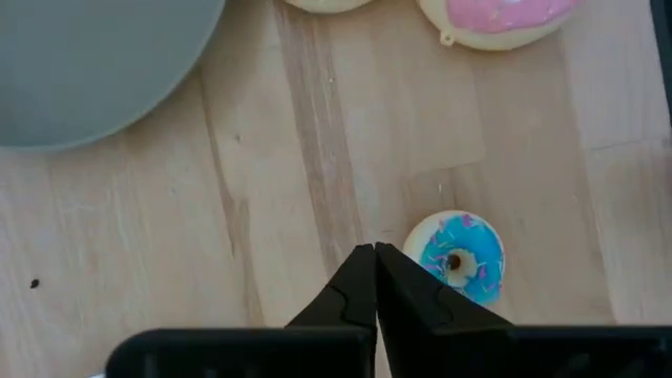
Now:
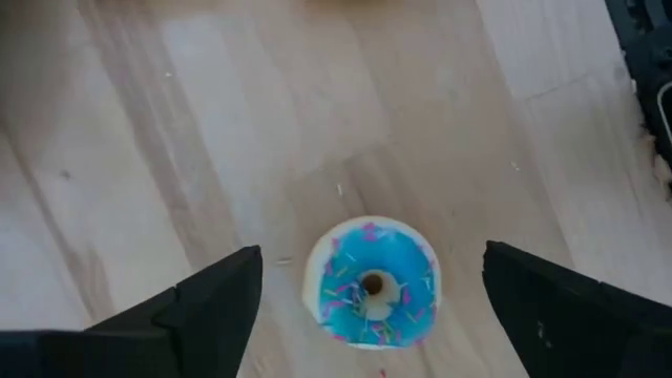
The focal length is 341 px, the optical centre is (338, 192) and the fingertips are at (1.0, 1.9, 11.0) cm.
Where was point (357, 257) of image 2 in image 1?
[455, 236]
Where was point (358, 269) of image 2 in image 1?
[453, 245]
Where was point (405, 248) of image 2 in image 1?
[488, 237]
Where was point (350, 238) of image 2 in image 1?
[453, 222]
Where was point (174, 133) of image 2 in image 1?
[325, 123]
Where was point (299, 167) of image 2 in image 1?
[413, 167]
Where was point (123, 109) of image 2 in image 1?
[291, 98]
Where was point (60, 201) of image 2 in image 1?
[229, 155]
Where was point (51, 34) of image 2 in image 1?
[252, 36]
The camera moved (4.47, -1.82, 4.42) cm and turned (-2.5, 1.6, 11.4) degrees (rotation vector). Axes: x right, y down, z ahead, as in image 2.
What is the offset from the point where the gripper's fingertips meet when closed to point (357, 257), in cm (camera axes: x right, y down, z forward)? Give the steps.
Match in image 1: (455, 236)
Lens distortion: small
Without the rotation = (455, 236) rotated by (2.5, -1.6, -11.4) degrees = (449, 198)
Shift in x = 449 - 357 = 92 px
Pixels from centre = 449 - 338 = 111 px
Depth = (focal length * move right - pixels from centre * move ahead) / shift = (341 * 4.47 - 111 * 4.42) / 92 = (1524.27 - 490.62) / 92 = 1033.65 / 92 = 11.2 cm
Right of the camera = (x - centre x) * depth / focal length = (357 - 338) * 11.2 / 341 = 0.6 cm
Down from the camera = (y - centre y) * depth / focal length = (257 - 192) * 11.2 / 341 = 2.1 cm
Offset = (right, down, depth) - fingertips = (0.6, 2.1, 11.2) - (1.0, 1.9, 11.0) = (-0.4, 0.2, 0.2) cm
Would the fingertips close on that exact spot? yes
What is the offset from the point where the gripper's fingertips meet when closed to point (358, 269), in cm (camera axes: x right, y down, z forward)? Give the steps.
Match in image 1: (453, 245)
Lens distortion: small
Without the rotation = (453, 245) rotated by (2.5, -1.6, -11.4) degrees = (449, 207)
Shift in x = 449 - 358 = 91 px
Pixels from centre = 449 - 338 = 111 px
Depth = (focal length * move right - pixels from centre * move ahead) / shift = (341 * 4.47 - 111 * 4.42) / 91 = (1524.27 - 490.62) / 91 = 1033.65 / 91 = 11.4 cm
Right of the camera = (x - centre x) * depth / focal length = (358 - 338) * 11.4 / 341 = 0.7 cm
Down from the camera = (y - centre y) * depth / focal length = (269 - 192) * 11.4 / 341 = 2.6 cm
Offset = (right, down, depth) - fingertips = (0.7, 2.6, 11.4) - (1.0, 1.9, 11.0) = (-0.3, 0.7, 0.4) cm
Would the fingertips close on that exact spot? yes
